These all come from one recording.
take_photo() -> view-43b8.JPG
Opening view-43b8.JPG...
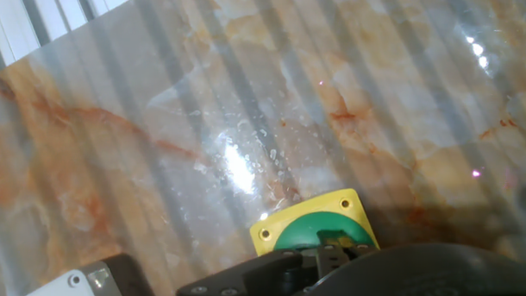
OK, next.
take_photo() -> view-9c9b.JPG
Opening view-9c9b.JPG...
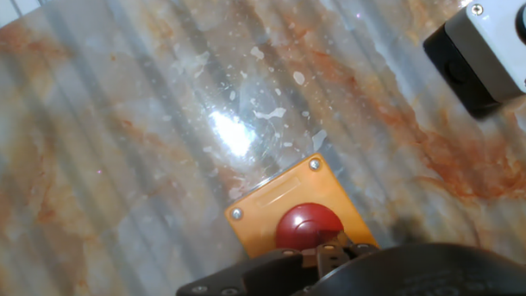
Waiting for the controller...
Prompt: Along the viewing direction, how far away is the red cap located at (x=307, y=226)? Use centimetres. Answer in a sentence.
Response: The camera is separated from the red cap located at (x=307, y=226) by 20.5 cm.

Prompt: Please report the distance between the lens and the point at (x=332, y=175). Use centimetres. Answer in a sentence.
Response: The z-distance from the camera to the point at (x=332, y=175) is 24.6 cm.

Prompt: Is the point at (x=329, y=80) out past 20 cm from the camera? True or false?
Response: true

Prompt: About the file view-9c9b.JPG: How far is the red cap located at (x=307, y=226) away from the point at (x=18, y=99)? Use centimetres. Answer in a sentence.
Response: The direct distance between the red cap located at (x=307, y=226) and the point at (x=18, y=99) works out to 24.8 cm.

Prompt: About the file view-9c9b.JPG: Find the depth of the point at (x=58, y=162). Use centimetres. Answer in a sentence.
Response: Looking through the camera, the point at (x=58, y=162) is about 30.2 cm away.

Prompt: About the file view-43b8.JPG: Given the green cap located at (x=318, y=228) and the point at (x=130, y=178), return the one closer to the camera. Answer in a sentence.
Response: From the camera's viewpoint, the closer of the green cap located at (x=318, y=228) and the point at (x=130, y=178) is the green cap located at (x=318, y=228).

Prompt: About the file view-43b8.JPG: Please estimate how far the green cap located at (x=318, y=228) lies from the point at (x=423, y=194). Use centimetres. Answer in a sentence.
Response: Measured in 3D, the distance from the green cap located at (x=318, y=228) to the point at (x=423, y=194) is 13.5 cm.

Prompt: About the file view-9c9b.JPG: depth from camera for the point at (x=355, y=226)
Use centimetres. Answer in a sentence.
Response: In camera coordinates, the point at (x=355, y=226) has a depth of 24.3 cm.

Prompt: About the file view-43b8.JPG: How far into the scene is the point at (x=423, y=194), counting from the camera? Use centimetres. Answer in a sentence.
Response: Along the camera's viewing axis, the point at (x=423, y=194) is 29.5 cm out.

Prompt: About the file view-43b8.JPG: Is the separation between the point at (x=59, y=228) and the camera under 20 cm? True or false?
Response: false

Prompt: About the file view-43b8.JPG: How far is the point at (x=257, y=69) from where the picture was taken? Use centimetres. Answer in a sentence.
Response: The camera sees the point at (x=257, y=69) at a depth of 31.6 cm.

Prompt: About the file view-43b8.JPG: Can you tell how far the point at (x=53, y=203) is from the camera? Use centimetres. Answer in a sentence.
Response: The image puts the point at (x=53, y=203) at a depth of 31.8 cm.

